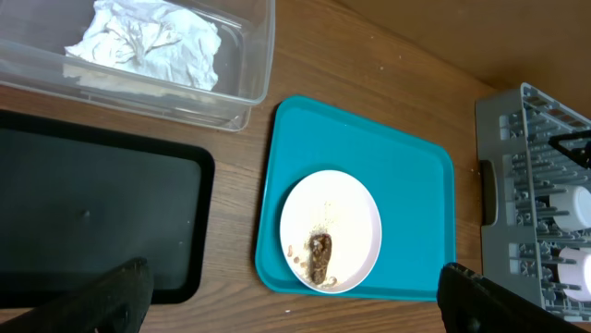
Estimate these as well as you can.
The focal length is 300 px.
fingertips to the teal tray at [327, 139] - 43.1cm
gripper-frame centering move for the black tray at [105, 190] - 22.8cm to the left / 10.9cm down
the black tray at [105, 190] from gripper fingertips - 34.6cm
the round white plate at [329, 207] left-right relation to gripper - Right
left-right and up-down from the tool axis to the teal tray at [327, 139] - 5.2cm to the right / 11.1cm down
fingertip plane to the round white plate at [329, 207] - 33.3cm
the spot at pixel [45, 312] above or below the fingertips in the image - Below
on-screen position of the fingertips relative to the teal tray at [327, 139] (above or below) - Below
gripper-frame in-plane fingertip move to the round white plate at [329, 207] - 5.2cm to the right / 19.7cm down
